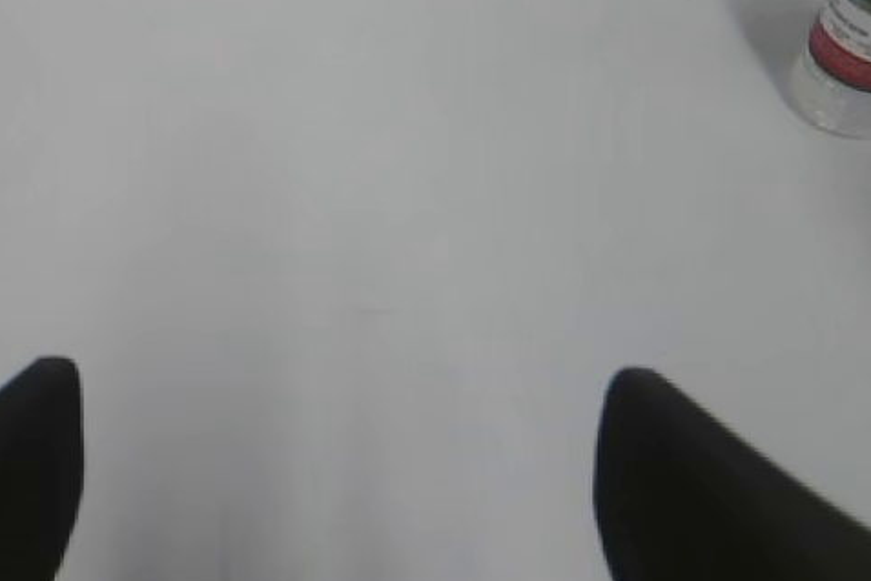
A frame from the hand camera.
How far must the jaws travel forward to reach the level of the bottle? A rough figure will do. 305 mm
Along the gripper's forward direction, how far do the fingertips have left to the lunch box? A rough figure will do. no lunch box visible
